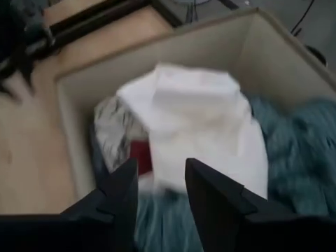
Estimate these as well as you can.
Question: Forward gap along the tool axis between gripper tips and the teal shirt seen at 314,154 in cm?
Answer: ~11 centimeters

Question: I need to center on the teal shirt seen at 314,154. Shift left or right?
Answer: right

